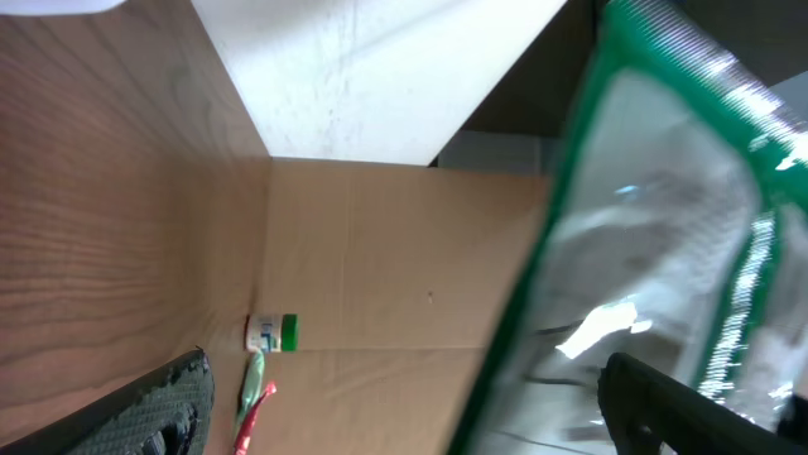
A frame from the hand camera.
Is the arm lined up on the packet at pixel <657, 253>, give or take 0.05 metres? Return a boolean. false
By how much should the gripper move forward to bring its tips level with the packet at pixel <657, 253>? about 4.3 centimetres
